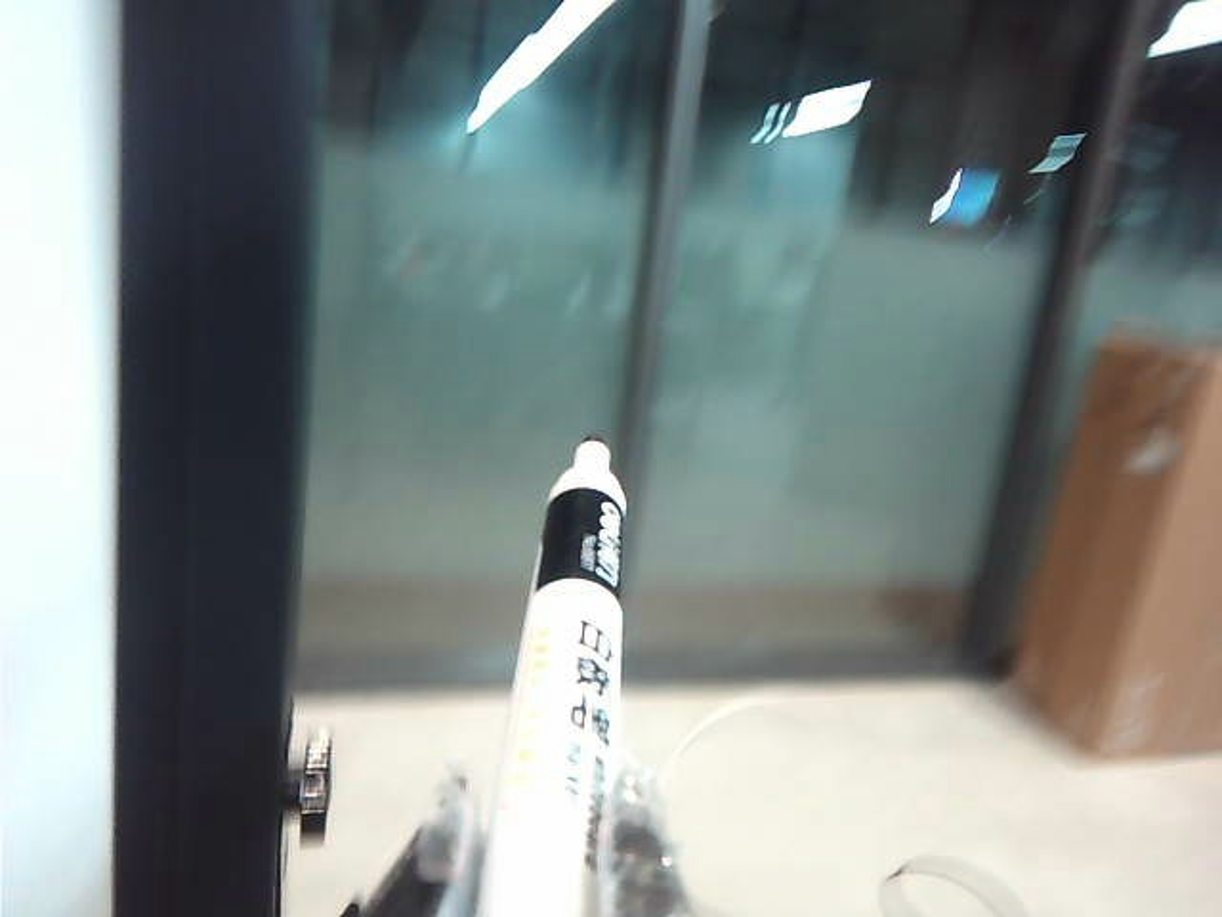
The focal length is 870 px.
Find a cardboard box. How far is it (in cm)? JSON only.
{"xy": [1127, 554], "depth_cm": 152.3}
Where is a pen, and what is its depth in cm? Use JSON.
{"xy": [575, 633], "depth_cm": 11.3}
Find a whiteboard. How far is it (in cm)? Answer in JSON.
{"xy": [48, 480], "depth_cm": 17.0}
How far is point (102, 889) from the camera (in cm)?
19.7
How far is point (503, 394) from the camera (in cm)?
162.5
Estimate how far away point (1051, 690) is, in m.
1.71
